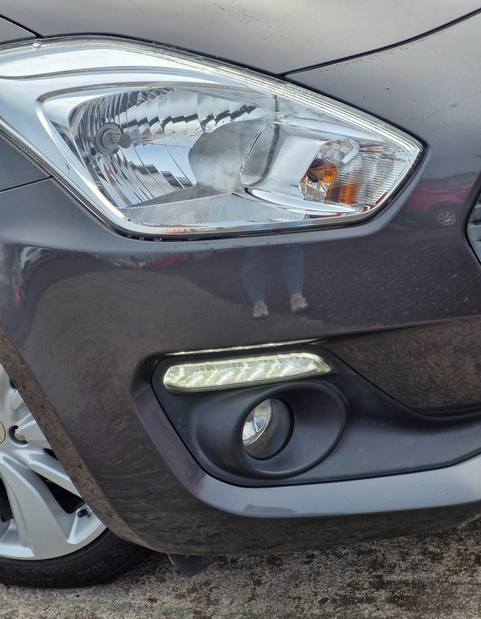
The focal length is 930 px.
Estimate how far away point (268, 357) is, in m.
1.137
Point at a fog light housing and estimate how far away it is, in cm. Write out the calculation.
Location: (267, 429)
Edge pixels: (252, 457), (280, 401)
Apparent size = sqrt((280 - 252)^2 + (457 - 401)^2) = 63 px
True size ≈ 8.1 cm
Depth = focal length * true size / apparent size = 930 * 8.1 / 63 = 119.6 cm
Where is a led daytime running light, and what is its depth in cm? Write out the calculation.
Location: (244, 372)
Edge pixels: (163, 380), (327, 364)
Apparent size = sqrt((327 - 163)^2 + (380 - 364)^2) = 165 px
True size ≈ 20.2 cm
Depth = focal length * true size / apparent size = 930 * 20.2 / 165 = 113.9 cm
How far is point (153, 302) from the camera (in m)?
1.083
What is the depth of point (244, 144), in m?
1.097
